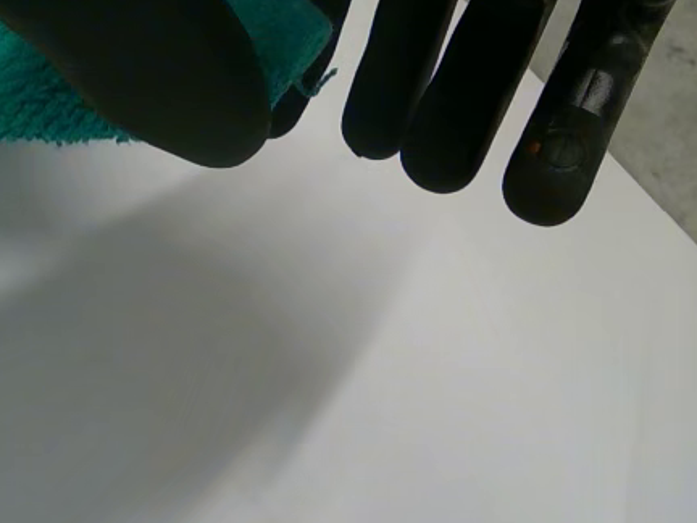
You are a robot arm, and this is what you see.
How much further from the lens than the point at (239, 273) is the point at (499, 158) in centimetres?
19.7

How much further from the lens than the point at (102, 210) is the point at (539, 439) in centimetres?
8.4

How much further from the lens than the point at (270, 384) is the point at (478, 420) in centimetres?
5.6

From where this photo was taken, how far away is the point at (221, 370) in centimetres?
22.2

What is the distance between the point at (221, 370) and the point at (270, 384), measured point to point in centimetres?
1.9

